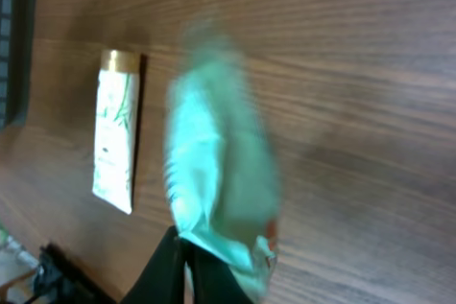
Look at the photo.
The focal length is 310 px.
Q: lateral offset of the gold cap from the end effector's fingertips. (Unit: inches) left: 3.3
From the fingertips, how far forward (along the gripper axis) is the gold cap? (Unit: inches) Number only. 11.4
